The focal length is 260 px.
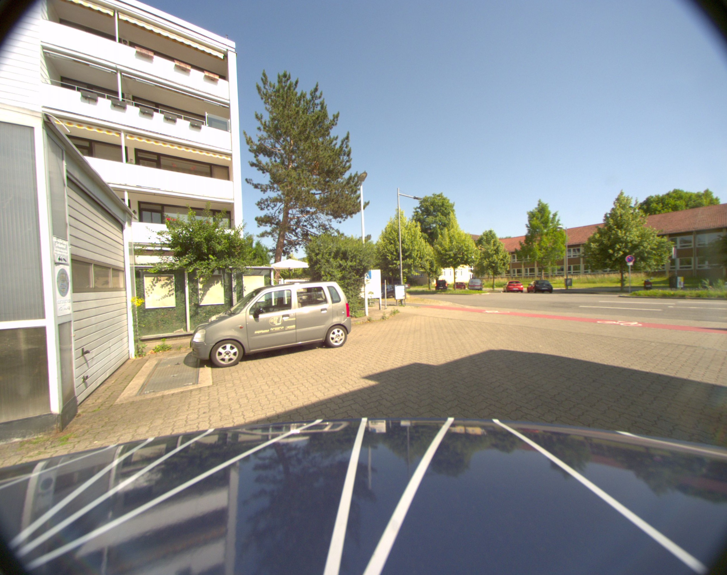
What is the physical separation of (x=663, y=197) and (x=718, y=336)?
94462 millimetres

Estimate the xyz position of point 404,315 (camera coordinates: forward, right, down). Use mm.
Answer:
(13145, 2029, 1309)

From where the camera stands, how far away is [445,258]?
2760cm

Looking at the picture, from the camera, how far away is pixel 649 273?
37111 mm

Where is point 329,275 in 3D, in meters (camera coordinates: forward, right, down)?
(8.71, -1.23, -0.50)

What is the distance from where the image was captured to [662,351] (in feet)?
18.3

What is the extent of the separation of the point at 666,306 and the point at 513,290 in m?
15.6

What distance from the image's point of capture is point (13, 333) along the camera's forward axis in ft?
8.37

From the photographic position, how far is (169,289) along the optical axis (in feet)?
22.3

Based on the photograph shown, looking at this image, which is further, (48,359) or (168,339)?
(168,339)

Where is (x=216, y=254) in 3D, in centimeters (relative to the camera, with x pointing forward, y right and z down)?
(694, -404, -97)

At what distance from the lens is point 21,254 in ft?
8.51

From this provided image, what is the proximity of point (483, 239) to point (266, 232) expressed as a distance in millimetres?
53261

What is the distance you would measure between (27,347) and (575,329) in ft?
39.8

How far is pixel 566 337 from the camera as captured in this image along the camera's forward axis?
23.1 ft

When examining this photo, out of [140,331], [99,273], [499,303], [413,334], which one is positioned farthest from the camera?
[499,303]

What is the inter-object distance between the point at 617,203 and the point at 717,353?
24.5 m

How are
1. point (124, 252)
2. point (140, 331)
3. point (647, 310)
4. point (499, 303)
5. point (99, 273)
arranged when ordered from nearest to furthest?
1. point (99, 273)
2. point (124, 252)
3. point (140, 331)
4. point (647, 310)
5. point (499, 303)

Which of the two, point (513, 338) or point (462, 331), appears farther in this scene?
point (462, 331)

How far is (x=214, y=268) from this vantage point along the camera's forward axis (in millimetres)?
6927

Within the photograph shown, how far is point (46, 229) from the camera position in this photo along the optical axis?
2.81m

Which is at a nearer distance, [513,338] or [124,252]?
[124,252]

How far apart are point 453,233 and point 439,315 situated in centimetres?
1702
